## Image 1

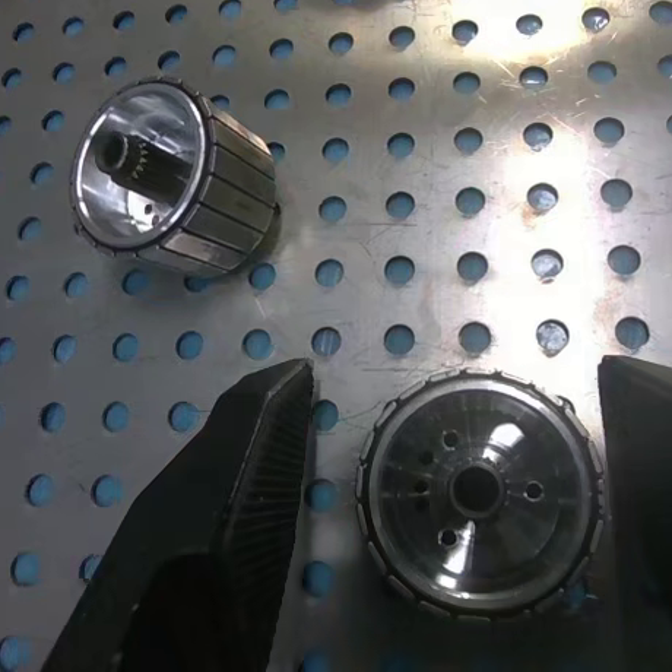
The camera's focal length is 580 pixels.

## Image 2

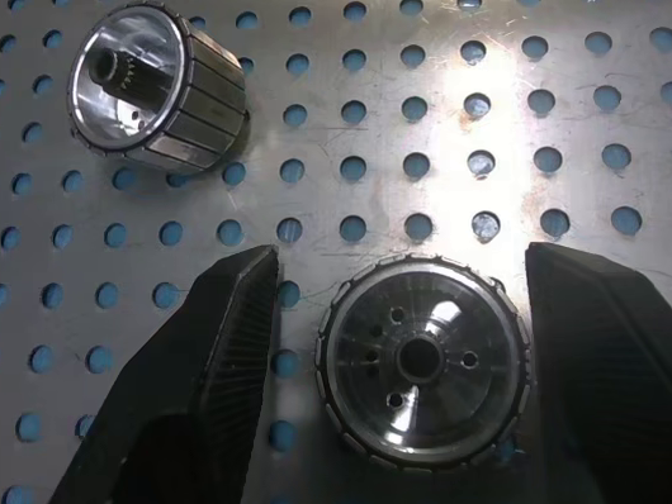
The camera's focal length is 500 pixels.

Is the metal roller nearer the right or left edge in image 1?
left

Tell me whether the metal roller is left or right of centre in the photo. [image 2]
left

